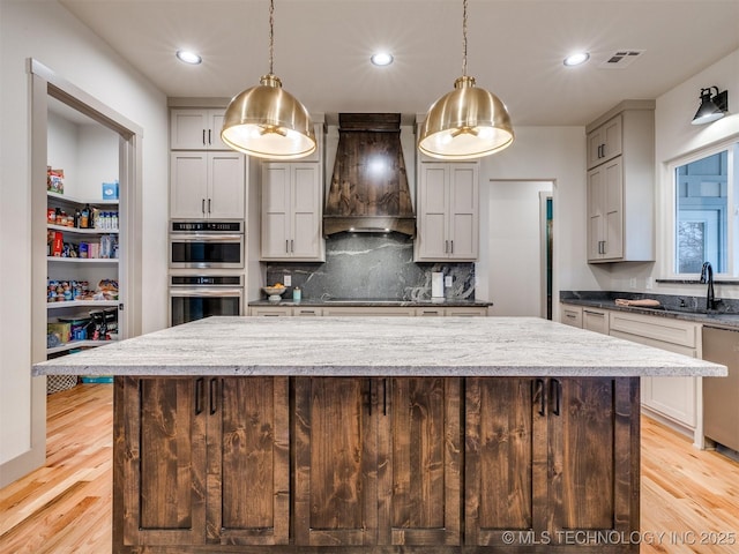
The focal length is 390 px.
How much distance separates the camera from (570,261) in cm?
456

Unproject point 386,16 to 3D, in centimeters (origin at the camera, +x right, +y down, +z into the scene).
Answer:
(11, -177, 264)

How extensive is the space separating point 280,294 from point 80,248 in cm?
221

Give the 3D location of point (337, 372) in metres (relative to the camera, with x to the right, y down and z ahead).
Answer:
(-0.10, 0.31, 1.25)

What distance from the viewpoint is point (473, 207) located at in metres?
4.18

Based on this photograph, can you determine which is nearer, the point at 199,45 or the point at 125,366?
the point at 125,366

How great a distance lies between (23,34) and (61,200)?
2.33m

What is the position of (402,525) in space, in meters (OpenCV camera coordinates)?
(0.13, 0.96, 1.49)

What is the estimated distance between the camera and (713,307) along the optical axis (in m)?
3.08

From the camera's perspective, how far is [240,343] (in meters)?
1.61

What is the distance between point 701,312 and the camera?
120 inches

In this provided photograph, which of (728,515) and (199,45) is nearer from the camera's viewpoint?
(728,515)

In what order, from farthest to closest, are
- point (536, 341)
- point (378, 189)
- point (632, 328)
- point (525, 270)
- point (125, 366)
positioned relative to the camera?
point (525, 270) > point (378, 189) > point (632, 328) > point (536, 341) > point (125, 366)

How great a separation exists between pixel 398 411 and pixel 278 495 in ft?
1.85

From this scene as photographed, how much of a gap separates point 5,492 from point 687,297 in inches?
199

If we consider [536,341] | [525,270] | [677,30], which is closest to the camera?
[536,341]

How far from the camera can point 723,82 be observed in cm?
312

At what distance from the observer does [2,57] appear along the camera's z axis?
83.7 inches

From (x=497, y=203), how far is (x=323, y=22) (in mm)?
3744

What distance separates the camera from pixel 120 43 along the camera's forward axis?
9.70 feet

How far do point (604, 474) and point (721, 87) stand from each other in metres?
3.43

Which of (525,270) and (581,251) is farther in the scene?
(525,270)

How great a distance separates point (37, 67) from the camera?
2.33 m
